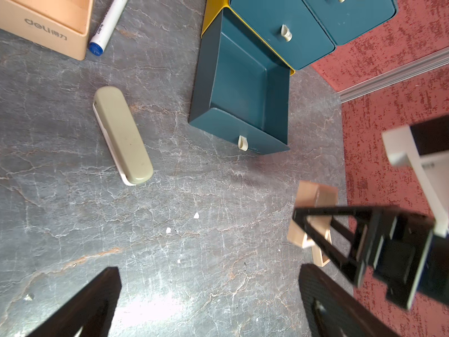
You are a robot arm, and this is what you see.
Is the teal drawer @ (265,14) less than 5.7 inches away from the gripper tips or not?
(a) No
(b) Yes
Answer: a
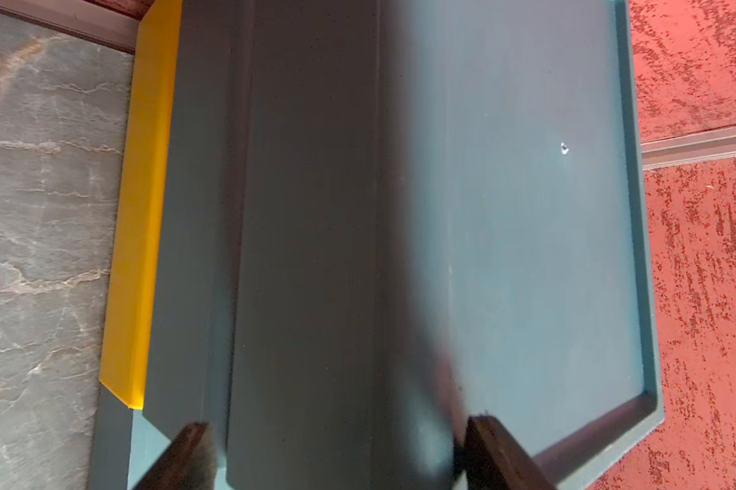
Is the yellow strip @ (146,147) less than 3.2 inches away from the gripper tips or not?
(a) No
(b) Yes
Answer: a
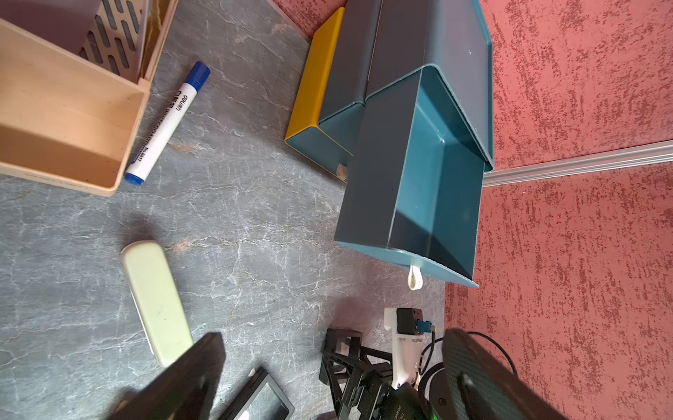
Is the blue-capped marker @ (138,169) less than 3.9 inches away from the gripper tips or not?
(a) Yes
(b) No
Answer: b
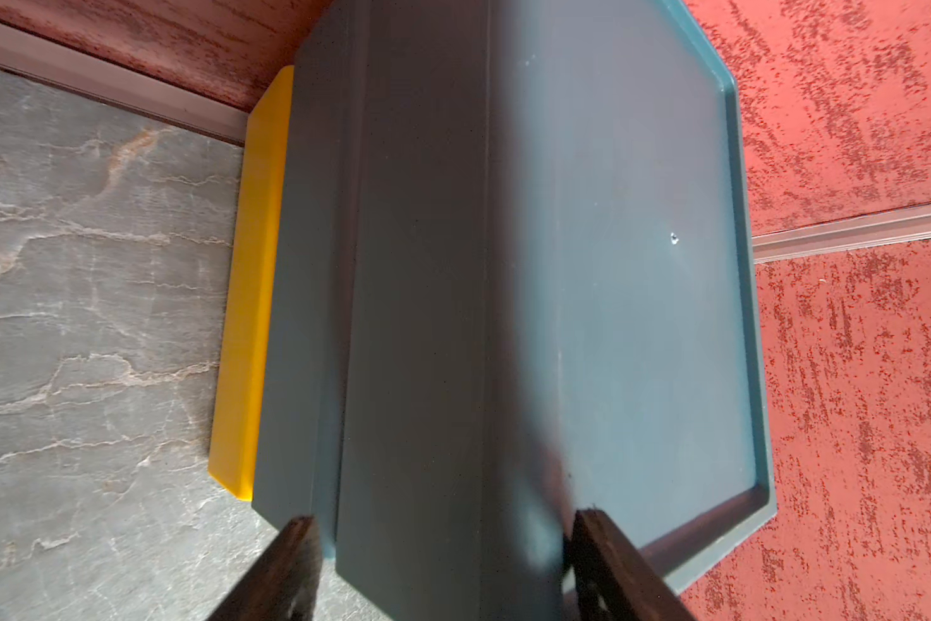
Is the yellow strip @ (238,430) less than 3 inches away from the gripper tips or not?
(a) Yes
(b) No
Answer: b
